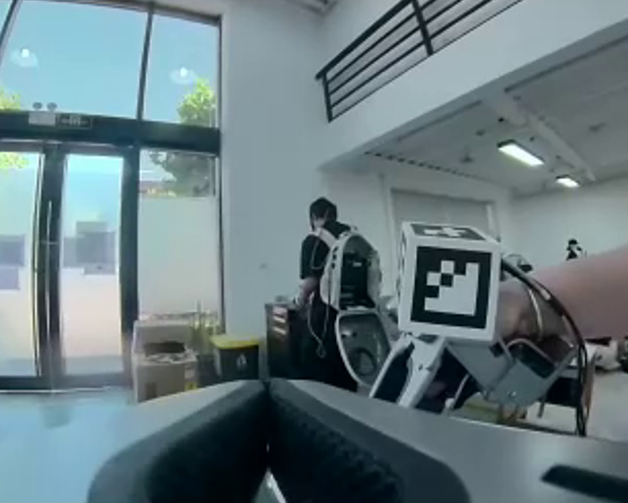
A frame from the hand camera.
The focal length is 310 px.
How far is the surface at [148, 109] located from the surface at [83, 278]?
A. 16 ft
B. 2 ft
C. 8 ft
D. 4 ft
C.
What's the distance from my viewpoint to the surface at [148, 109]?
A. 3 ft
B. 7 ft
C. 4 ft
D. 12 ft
D.
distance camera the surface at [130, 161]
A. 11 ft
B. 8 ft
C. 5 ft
A.
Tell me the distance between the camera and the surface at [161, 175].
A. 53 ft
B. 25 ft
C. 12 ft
C.
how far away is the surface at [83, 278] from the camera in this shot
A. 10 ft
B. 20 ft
A.
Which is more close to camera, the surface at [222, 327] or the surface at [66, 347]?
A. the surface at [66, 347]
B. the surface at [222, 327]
A.
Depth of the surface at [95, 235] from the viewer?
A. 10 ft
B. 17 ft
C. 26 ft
A.
